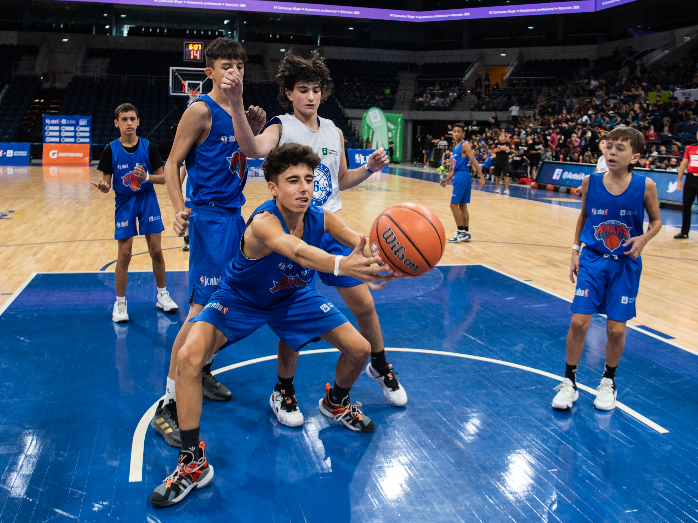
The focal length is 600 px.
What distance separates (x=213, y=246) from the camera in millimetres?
3409

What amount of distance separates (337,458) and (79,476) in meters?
1.18

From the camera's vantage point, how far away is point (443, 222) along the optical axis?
428 inches

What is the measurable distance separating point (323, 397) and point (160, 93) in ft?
90.1

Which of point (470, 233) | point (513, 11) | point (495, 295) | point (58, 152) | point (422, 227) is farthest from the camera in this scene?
point (513, 11)

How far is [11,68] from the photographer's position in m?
28.4

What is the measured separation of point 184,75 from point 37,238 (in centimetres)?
1628

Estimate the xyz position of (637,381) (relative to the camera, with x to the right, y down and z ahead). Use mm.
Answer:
(1917, 795, 3953)

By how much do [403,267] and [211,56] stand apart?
1.85m

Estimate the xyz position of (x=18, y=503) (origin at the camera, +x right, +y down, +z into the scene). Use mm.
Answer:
(-1380, 1009, 2553)

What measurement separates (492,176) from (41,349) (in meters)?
18.2

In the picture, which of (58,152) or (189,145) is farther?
(58,152)

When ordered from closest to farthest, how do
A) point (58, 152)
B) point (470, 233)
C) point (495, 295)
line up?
point (495, 295) → point (470, 233) → point (58, 152)

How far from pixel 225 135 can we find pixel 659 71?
2480 cm

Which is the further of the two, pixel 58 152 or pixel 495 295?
pixel 58 152

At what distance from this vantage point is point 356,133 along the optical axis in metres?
31.0

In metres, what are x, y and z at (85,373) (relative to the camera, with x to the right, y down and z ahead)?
(-1.70, 0.72, 3.93)

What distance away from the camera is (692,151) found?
9359 mm

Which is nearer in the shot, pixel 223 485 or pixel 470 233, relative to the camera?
pixel 223 485

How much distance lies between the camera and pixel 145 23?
3329cm

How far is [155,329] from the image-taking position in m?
4.87

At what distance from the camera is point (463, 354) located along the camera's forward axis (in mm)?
4367

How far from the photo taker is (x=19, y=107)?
26285 mm
